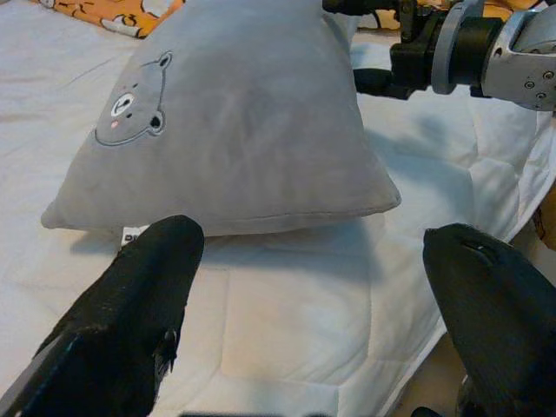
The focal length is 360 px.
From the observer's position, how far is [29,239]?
0.357 meters

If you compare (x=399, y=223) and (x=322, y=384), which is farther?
(x=399, y=223)

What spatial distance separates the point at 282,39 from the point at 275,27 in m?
0.015

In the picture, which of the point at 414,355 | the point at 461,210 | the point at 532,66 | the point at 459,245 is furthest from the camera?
the point at 461,210

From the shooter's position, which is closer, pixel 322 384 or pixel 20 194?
pixel 322 384

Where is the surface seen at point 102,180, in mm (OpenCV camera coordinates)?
(-135, -23, 269)

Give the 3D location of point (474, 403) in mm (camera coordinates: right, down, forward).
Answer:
(41, 41, 76)

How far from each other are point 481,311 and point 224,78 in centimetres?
22.1

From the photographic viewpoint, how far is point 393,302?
31.1cm

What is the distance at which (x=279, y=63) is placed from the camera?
10.01 inches

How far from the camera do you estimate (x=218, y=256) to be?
1.040 ft

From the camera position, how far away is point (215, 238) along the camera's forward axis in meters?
0.328

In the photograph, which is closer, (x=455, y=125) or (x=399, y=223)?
(x=399, y=223)

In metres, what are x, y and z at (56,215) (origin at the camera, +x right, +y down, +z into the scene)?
(-0.190, 0.004, 0.303)

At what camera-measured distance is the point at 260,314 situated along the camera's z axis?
286 millimetres

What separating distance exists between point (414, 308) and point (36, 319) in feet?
1.059

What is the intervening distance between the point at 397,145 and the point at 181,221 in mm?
368

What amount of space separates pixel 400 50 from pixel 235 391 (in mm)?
285

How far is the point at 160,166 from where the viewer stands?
0.253m

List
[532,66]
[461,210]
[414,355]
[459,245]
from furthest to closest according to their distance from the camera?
1. [461,210]
2. [414,355]
3. [532,66]
4. [459,245]

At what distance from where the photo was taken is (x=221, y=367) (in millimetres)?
264

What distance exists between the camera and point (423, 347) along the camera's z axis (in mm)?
318

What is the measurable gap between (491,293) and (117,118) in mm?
264
